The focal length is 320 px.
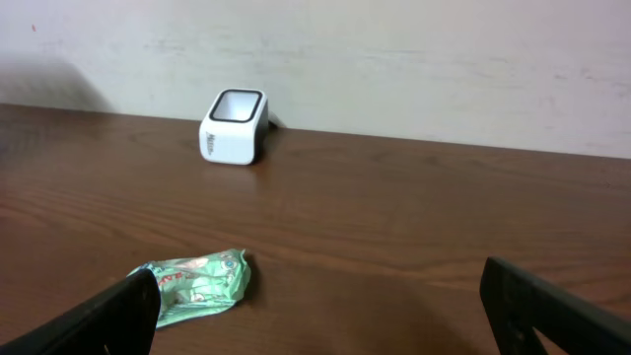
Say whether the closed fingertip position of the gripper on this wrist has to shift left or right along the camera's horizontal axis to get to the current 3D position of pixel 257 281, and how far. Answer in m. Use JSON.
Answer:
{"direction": "left", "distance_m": 0.053}

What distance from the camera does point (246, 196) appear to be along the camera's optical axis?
17.05 inches

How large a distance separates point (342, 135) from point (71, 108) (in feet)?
2.009

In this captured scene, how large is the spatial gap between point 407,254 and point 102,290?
303 mm

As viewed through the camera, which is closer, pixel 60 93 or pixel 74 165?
pixel 74 165

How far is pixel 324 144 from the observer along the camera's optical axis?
1.894 feet

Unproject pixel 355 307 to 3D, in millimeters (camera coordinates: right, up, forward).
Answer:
(38, -117, 286)

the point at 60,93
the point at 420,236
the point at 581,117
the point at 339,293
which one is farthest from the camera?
the point at 60,93

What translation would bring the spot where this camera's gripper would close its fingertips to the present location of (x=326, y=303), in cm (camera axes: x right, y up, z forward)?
(1.3, -8.0, 19.4)

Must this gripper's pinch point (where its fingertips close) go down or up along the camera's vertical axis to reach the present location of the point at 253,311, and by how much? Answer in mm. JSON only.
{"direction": "down", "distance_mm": 84}

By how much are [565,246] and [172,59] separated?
26.94 inches

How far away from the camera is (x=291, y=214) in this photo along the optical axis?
400 millimetres

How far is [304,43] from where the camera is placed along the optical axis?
0.557 m

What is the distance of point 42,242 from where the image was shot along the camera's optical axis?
0.348m

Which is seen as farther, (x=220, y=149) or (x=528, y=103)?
(x=528, y=103)

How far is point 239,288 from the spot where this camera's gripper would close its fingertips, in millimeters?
186

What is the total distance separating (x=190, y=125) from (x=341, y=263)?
1.505 feet

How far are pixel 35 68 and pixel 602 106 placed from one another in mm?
1089

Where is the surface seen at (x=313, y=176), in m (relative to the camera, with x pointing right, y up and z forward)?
(0.001, 0.000, 0.483)

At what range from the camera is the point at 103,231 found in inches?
14.40

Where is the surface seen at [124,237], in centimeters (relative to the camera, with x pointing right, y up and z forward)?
(-21.2, -6.9, 35.8)

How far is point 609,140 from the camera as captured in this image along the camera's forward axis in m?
0.546

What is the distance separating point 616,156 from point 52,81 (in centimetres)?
111.7

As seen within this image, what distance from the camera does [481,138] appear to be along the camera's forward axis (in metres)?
0.582

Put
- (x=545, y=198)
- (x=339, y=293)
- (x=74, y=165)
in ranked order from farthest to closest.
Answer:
(x=74, y=165) → (x=545, y=198) → (x=339, y=293)

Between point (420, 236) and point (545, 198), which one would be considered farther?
point (545, 198)

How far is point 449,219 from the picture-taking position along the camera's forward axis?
398 mm
